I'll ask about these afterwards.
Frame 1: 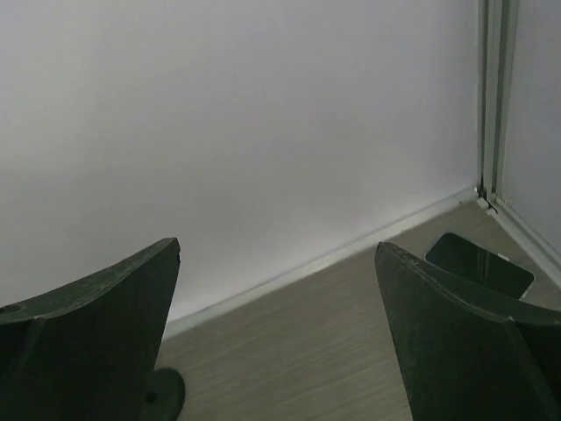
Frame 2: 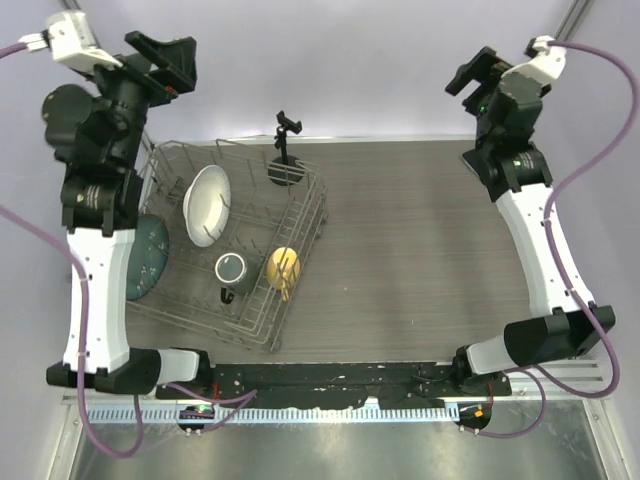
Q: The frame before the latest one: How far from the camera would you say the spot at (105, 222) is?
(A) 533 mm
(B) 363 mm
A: (A) 533 mm
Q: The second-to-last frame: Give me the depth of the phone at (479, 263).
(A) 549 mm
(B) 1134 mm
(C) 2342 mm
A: (A) 549 mm
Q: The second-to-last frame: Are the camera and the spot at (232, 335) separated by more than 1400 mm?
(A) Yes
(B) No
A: (B) No
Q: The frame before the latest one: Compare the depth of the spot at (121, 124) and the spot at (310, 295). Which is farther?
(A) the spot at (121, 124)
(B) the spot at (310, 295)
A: (B) the spot at (310, 295)
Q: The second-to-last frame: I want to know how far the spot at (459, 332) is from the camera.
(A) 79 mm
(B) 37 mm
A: (A) 79 mm
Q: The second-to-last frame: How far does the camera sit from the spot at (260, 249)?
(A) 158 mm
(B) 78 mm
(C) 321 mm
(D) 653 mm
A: (D) 653 mm
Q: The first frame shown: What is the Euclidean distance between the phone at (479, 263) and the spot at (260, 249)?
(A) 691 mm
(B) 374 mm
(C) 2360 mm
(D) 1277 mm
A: (B) 374 mm
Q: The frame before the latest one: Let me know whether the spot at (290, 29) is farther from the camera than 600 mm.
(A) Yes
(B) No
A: (B) No
